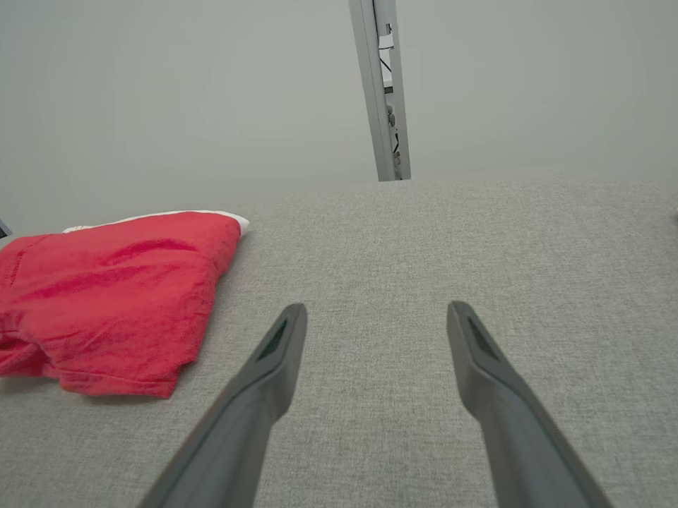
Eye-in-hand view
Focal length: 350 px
- Roughly how much farther back than point (513, 46) is point (152, 118)?
1. 344 millimetres
2. 175 millimetres
3. 676 millimetres
4. 1328 millimetres
- 2
- Which is nearer to us in this shot, point (129, 479) or point (169, 246)?
1. point (169, 246)
2. point (129, 479)
- 2
- Which one is closer up, point (611, 342) or point (191, 197)?
1. point (611, 342)
2. point (191, 197)
- 1
- How much distance separates the camera from point (98, 183)?
1. 766 millimetres
2. 1352 millimetres
- 1
- Straight-line distance, point (513, 46) to point (191, 197)?
1. 341 millimetres
2. 95 millimetres
3. 180 millimetres
4. 648 millimetres
- 4
- what is distance between point (169, 246) and point (152, 118)
1. 924 millimetres
2. 535 millimetres
- 2
